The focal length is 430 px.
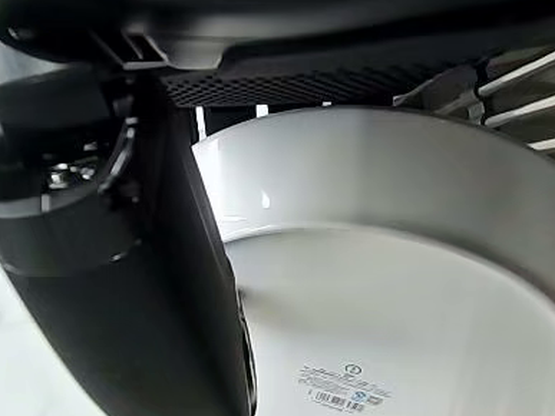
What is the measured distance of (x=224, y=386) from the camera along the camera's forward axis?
0.271 feet

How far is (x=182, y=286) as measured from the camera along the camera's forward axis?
6.8 centimetres

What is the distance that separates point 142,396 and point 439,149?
9.2 cm

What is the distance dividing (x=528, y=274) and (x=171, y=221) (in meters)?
0.097

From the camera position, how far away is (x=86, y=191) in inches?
2.16

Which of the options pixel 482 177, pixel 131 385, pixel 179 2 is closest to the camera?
pixel 179 2

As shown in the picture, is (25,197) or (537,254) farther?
(537,254)

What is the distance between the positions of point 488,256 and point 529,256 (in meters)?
0.013

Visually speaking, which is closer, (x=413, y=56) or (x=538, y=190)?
(x=413, y=56)

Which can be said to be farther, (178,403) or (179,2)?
(178,403)

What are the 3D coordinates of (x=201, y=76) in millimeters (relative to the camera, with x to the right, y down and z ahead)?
(-12, -21, 70)

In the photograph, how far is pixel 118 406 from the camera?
78 mm

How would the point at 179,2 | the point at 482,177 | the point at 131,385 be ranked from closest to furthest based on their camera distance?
the point at 179,2 → the point at 131,385 → the point at 482,177

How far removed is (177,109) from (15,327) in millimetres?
490

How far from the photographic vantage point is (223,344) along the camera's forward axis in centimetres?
8.0

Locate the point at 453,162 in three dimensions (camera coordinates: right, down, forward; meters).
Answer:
(0.045, -0.012, 0.117)

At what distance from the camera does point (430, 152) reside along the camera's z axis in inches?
4.62

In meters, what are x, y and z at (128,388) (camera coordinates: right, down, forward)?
(-0.027, 0.033, 0.076)

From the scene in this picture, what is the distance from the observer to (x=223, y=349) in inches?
3.15

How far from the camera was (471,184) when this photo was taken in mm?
117

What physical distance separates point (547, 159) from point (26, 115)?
0.408 ft

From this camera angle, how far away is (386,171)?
116mm
